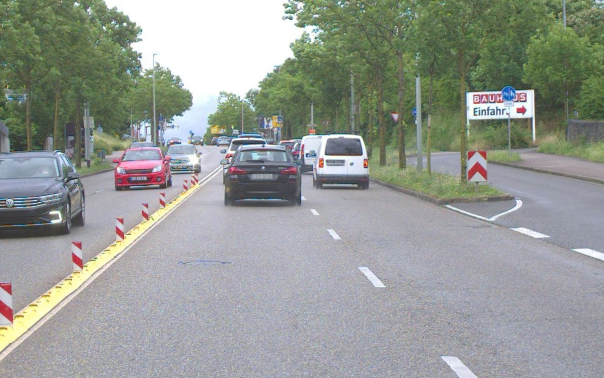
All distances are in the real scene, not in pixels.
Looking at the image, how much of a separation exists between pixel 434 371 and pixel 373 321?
9.98 feet

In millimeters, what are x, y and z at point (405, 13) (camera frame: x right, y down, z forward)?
(3779, -6373, 62734)

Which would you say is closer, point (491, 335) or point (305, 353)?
point (305, 353)

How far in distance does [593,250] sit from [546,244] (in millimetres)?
1622

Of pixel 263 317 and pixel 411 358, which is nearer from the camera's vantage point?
pixel 411 358

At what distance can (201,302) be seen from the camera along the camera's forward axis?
54.6 feet

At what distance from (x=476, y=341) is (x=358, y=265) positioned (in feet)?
26.6

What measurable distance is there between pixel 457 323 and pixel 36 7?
160ft

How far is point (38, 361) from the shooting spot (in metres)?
12.3

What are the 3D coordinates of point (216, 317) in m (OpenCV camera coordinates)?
(-0.77, 1.14, 15.34)

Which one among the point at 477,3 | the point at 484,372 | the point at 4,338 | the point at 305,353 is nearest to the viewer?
the point at 484,372

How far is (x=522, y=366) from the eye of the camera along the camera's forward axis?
12.2 m

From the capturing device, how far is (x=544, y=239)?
27726 mm

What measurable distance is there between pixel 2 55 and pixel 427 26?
45.8ft

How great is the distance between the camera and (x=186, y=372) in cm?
1164

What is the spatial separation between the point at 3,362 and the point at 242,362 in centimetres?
168

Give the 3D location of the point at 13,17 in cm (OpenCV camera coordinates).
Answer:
(-1042, -615, 6175)

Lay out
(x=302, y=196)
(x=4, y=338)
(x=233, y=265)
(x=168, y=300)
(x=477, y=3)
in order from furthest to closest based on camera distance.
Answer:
(x=477, y=3) → (x=302, y=196) → (x=233, y=265) → (x=168, y=300) → (x=4, y=338)

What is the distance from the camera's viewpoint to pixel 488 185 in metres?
43.9

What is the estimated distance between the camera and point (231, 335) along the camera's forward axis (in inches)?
549

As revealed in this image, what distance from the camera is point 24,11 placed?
54628 millimetres

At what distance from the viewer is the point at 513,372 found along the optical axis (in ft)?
38.5

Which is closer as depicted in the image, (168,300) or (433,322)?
(433,322)
